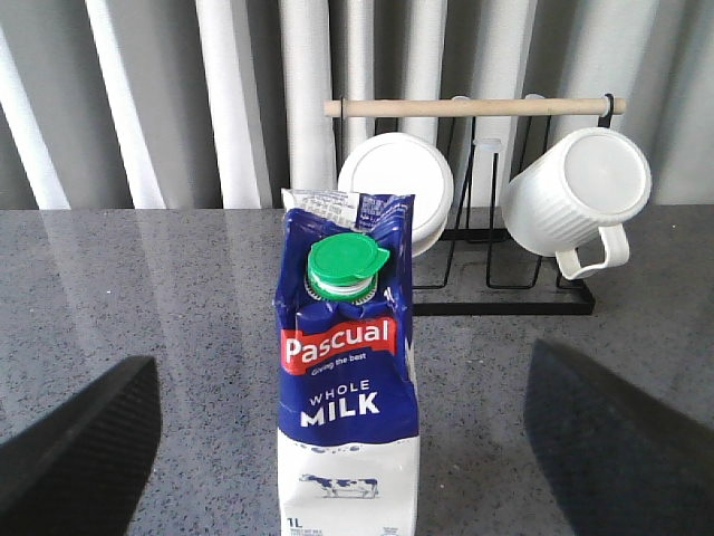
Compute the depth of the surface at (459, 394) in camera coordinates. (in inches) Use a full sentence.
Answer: In camera coordinates, the surface at (459, 394) has a depth of 16.3 in.
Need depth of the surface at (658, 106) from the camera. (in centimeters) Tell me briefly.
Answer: The surface at (658, 106) sits 62.4 cm from the camera.
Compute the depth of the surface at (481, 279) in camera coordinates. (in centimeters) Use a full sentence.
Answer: Relative to the camera, the surface at (481, 279) sits at a depth of 53.0 cm.
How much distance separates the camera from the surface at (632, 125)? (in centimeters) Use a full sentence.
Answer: In camera coordinates, the surface at (632, 125) has a depth of 62.2 cm.
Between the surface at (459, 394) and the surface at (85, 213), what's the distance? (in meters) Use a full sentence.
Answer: In the real scene, the surface at (459, 394) and the surface at (85, 213) are separated by 0.482 m, point to point.
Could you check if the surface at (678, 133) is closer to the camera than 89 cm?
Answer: Yes.
